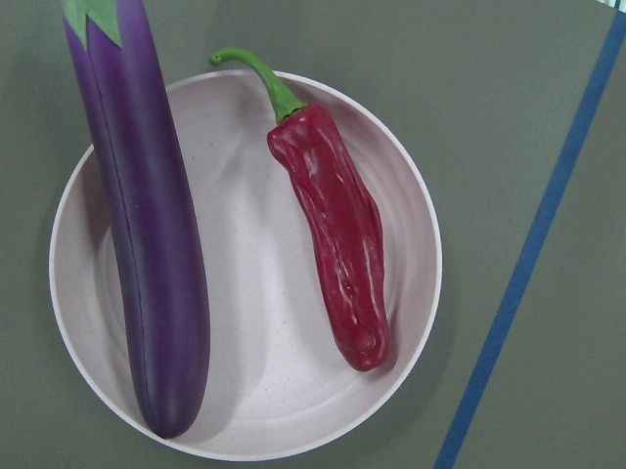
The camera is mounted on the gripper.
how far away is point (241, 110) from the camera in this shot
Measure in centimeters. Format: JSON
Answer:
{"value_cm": 25.5}
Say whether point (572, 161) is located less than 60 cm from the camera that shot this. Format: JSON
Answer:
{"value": true}
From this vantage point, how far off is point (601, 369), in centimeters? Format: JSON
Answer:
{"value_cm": 26.0}
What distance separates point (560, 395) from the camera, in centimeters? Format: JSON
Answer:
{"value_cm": 25.9}
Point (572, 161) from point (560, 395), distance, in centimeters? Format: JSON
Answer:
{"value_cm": 13.6}
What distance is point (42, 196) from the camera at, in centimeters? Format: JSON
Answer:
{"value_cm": 26.0}
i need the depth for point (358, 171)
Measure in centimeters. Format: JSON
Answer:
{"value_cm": 25.8}
